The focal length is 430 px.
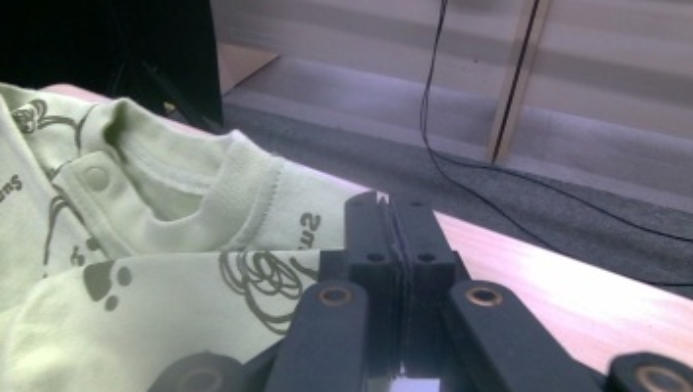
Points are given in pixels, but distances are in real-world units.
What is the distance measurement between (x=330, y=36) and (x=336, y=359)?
1.46 meters

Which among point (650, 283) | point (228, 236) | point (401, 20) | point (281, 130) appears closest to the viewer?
point (228, 236)

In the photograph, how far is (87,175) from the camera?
18.4cm

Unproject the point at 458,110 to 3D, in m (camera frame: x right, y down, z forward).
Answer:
(0.422, -0.323, 1.616)

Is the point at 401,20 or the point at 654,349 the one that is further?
the point at 401,20

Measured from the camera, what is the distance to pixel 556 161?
4.669 feet

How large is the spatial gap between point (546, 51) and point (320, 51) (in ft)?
2.33

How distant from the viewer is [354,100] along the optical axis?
5.730 ft

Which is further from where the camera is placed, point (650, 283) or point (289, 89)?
point (289, 89)

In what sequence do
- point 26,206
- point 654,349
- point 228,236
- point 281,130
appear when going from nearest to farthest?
1. point 228,236
2. point 26,206
3. point 654,349
4. point 281,130

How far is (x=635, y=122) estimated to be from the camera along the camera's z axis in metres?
1.15

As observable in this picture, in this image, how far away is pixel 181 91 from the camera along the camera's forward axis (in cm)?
133.1

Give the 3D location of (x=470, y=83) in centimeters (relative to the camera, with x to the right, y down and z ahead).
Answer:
(37.7, -34.5, 130.5)

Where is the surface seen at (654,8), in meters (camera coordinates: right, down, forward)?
(0.717, -0.437, 0.991)

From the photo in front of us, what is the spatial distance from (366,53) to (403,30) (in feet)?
0.51

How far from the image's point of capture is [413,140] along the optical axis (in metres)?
1.54

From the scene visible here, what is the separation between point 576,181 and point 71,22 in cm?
155.0

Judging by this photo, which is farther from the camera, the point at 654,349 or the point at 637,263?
the point at 637,263

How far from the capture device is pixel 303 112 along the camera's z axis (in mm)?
1704

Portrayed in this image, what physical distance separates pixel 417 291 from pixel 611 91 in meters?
1.30

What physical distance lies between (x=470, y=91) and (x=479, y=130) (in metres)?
0.26

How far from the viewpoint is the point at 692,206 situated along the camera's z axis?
1278 mm

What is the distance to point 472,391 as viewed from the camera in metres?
0.07
